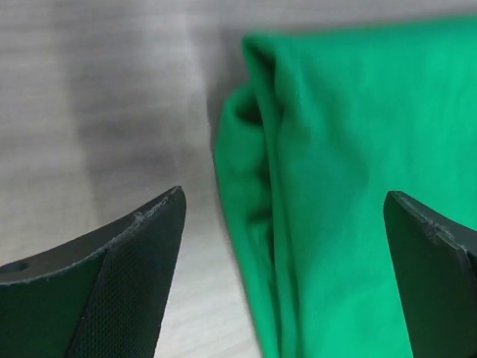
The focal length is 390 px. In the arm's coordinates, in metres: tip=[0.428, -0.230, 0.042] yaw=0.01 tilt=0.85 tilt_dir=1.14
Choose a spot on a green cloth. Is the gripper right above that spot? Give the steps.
Green cloth: at (453, 112)
Going straight down, the gripper lands at: (270, 189)
Gap right in the picture ≈ 0.107 m
Gap up in the picture ≈ 0.032 m
Picture right, in the arm's axes = (cos(yaw), sin(yaw)) = (cos(0.01), sin(0.01)) = (1.000, 0.010)
Picture up, in the arm's axes = (-sin(yaw), cos(yaw)) = (-0.010, 1.000)
Move = gap right * picture right + gap up * picture up = 0.107 * (1.000, 0.010) + 0.032 * (-0.010, 1.000) = (0.107, 0.033) m
Goal = tip + move = (0.428, -0.230) + (0.107, 0.033) = (0.535, -0.197) m
Distance to move = sqrt(0.107^2 + 0.033^2) = 0.112 m
Lined up (within 0.02 m)? 0.112 >= 0.02, so no
